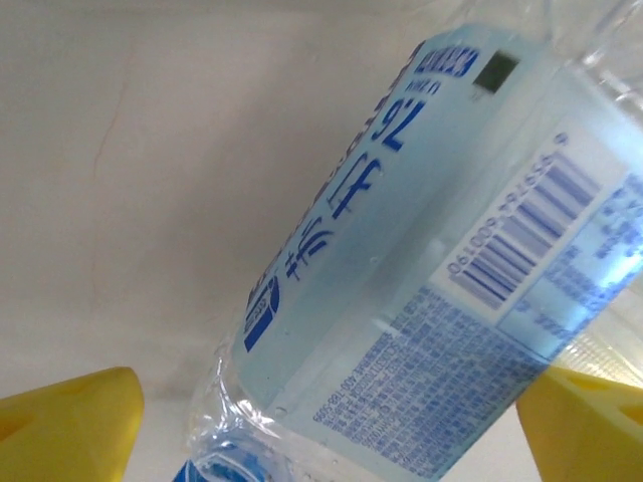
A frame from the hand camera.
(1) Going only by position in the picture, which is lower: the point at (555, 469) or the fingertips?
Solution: the point at (555, 469)
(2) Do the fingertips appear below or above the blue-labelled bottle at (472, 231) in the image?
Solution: below
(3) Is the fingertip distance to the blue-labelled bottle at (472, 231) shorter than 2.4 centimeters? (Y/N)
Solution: N
